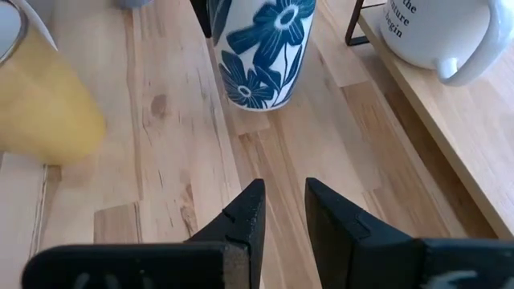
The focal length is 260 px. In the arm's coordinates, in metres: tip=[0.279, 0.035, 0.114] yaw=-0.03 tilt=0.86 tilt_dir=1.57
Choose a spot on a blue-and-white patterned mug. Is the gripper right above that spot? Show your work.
Blue-and-white patterned mug: pixel (258, 29)
Where the gripper would land: (279, 238)
Offset right in the image ≈ -0.014 m
Offset up in the image ≈ 0.116 m
Image right, in the arm's axes = (cos(yaw), sin(yaw)) = (cos(-0.03), sin(-0.03)) = (1.000, -0.030)
Image up, in the arm's axes = (-sin(yaw), cos(yaw)) = (0.030, 1.000)
Move = offset right × image right + offset up × image up = -0.014 × (1.000, -0.030) + 0.116 × (0.030, 1.000) = (-0.011, 0.116) m
New position = tip + move = (0.279, 0.035) + (-0.011, 0.116) = (0.268, 0.151) m
Length of the move = √((-0.011)² + 0.116²) = 0.117 m
Lined up (within 0.02 m)? 0.117 ≥ 0.02, so no
